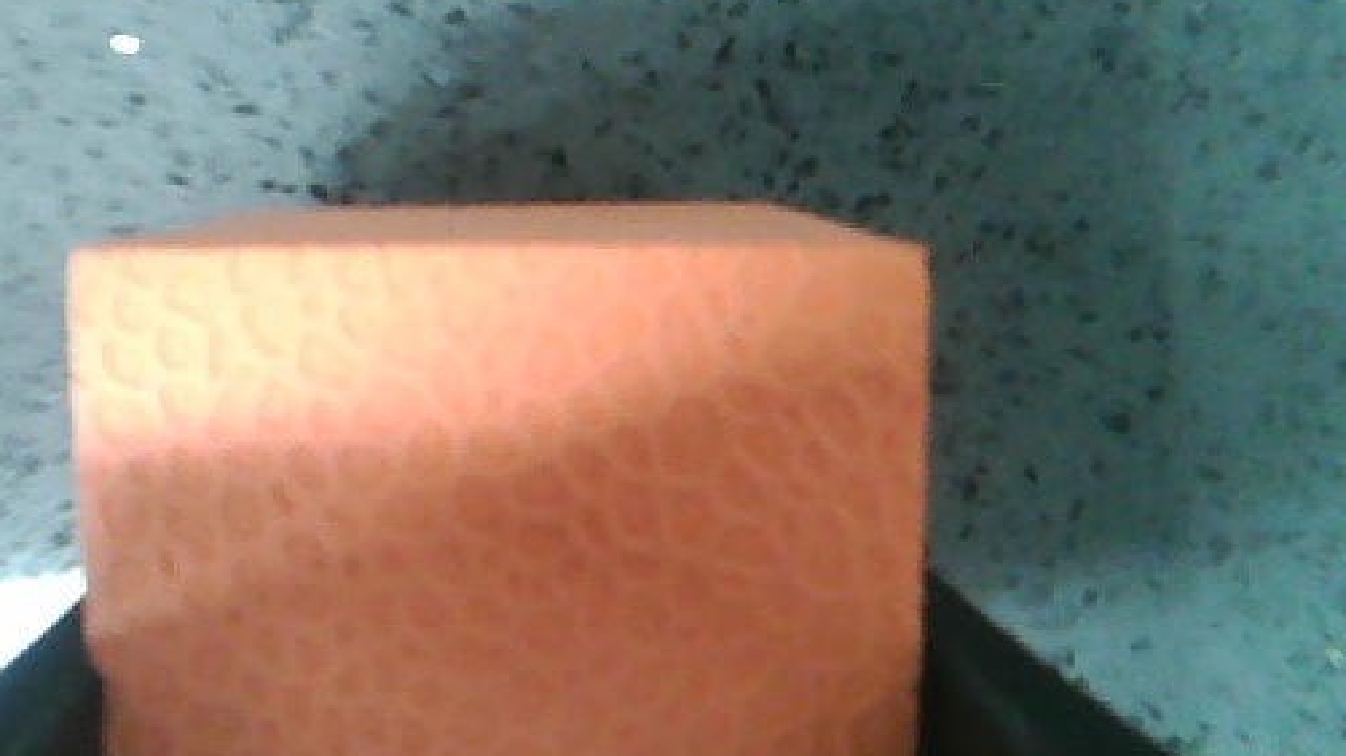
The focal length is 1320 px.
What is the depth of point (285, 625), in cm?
9.3
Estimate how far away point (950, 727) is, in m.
0.090
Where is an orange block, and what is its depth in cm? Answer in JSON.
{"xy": [505, 521], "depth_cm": 9.3}
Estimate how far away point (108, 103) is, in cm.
16.5
